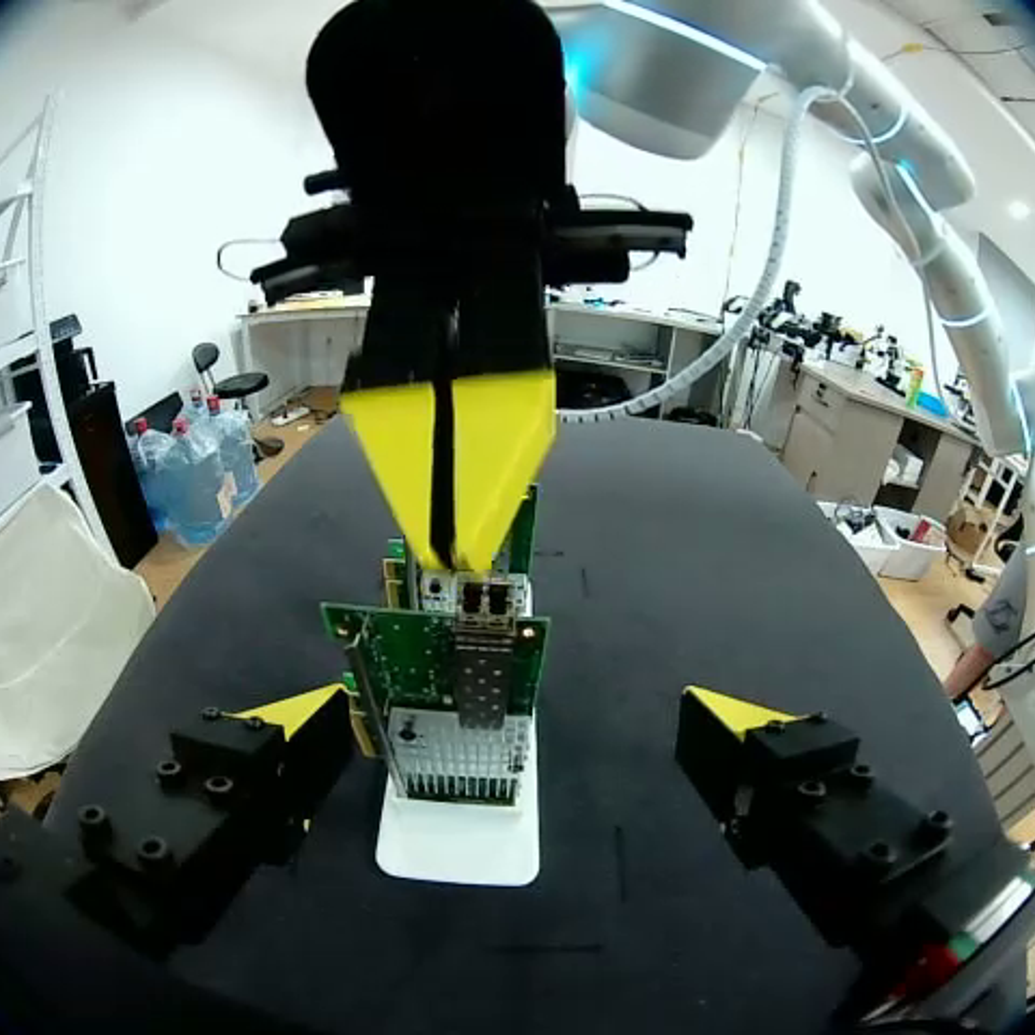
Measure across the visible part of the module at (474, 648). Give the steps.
True span ≈ 5.9 cm
Edge pixels: (348, 661), (546, 642)
Span in pixels = sqrt((546 - 348)^2 + (661 - 642)^2) = 199 px
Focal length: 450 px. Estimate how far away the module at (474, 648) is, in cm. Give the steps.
Depth = focal length * true span / span in pixels = 450 * 5.9 / 199 = 13.3 cm
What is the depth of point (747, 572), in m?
0.386
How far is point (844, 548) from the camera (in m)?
0.429
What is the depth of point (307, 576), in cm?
34.7
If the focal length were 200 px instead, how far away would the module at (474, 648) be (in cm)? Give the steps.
Depth = focal length * true span / span in pixels = 200 * 5.9 / 199 = 5.9 cm
